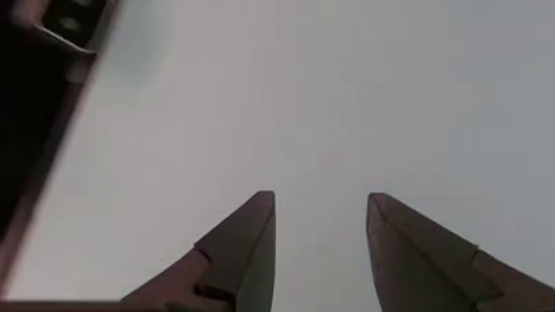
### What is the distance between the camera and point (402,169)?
Approximately 21 centimeters.

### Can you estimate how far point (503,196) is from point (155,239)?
Approximately 18 centimeters.

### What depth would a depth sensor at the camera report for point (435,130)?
Approximately 21 centimeters.

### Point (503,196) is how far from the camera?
Approximately 19 centimeters.

